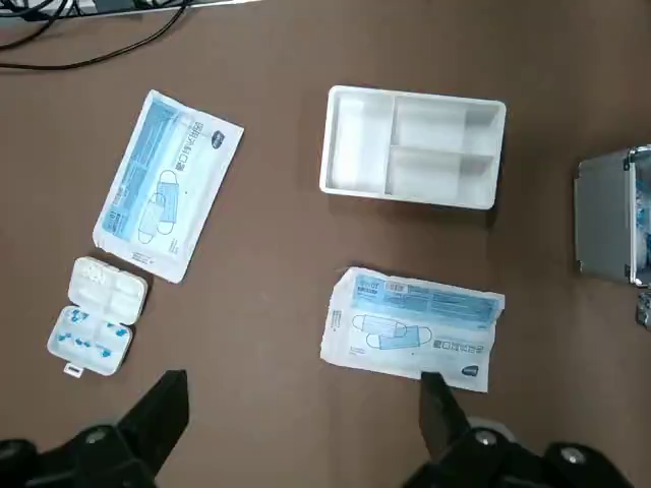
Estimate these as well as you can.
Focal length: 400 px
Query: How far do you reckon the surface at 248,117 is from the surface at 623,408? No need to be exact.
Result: 68 cm
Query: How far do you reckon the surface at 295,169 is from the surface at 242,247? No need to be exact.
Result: 14 cm
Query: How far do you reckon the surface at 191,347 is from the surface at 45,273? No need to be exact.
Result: 25 cm
